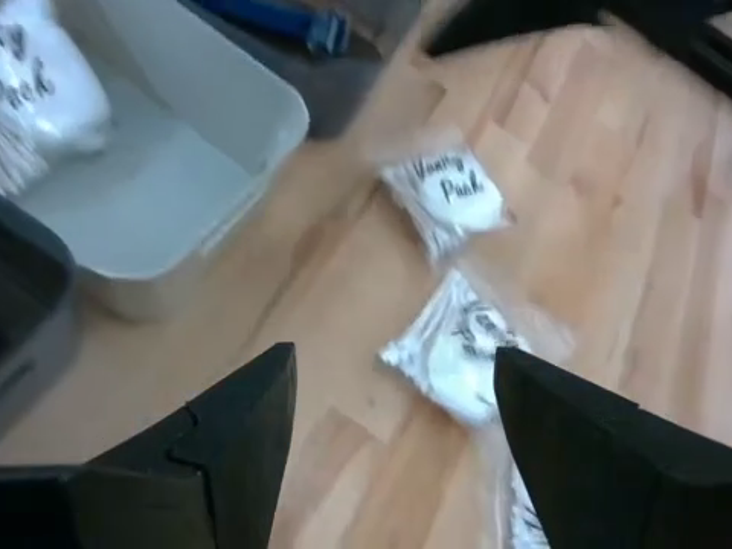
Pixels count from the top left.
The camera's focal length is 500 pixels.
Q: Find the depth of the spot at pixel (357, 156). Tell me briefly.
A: Close to 39.0 cm.
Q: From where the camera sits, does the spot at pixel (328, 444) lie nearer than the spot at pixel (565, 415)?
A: no
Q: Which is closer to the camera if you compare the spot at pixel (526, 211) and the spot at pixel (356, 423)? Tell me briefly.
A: The spot at pixel (356, 423) is closest.
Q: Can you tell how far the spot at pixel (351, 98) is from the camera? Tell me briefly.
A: I'd estimate 40.6 cm.
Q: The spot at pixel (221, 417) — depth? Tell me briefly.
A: Close to 7.0 cm.
